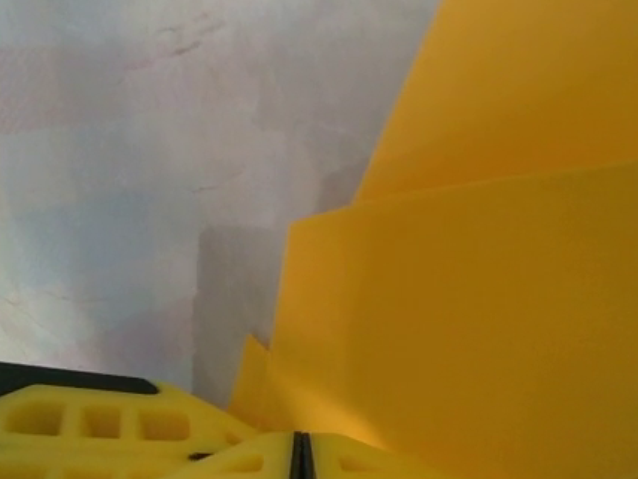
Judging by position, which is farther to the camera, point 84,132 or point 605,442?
point 84,132

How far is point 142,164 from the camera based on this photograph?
0.132 metres

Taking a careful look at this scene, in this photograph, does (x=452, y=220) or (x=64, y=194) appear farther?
(x=64, y=194)

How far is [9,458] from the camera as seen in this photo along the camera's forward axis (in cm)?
9.6

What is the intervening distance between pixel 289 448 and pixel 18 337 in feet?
0.579

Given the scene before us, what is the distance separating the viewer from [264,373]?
0.118m

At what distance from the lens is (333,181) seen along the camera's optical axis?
0.096 metres

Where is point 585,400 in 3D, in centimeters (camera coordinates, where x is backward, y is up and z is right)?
(-7.4, -2.0, 3.3)

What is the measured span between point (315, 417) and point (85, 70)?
9.7 cm

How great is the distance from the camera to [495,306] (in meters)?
0.080

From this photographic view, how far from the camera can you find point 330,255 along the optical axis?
0.326ft

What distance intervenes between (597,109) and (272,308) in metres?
0.068

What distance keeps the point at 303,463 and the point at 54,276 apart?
130mm

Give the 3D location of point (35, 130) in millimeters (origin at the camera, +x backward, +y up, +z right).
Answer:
(-165, 31, -82)

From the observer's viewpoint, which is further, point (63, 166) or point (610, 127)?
point (63, 166)

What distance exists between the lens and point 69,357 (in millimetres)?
190

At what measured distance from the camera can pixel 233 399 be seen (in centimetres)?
13.1

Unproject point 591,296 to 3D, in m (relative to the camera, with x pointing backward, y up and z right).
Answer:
(-0.071, -0.007, 0.032)

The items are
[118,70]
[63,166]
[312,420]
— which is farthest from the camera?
[63,166]

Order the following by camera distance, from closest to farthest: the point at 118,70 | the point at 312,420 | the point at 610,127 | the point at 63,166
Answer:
1. the point at 610,127
2. the point at 312,420
3. the point at 118,70
4. the point at 63,166

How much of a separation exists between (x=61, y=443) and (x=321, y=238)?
0.195 feet

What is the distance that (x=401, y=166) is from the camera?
3.39 inches

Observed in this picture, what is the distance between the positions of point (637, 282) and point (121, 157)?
4.39 inches
